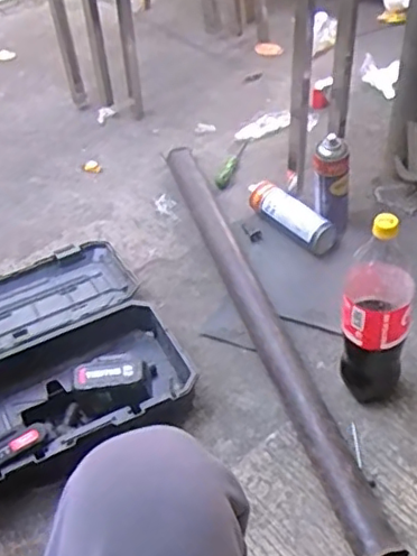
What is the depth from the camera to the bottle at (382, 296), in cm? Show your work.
Opposite edges: (391, 212), (362, 403)
Physical span across the view ≈ 27.6 cm
Span in pixels = √((391 − 362)² + (403 − 212)²) = 193 px
Focal length ≈ 660 px
Depth = focal length × physical span / span in pixels = 660 × 27.6 / 193 = 94.4 cm
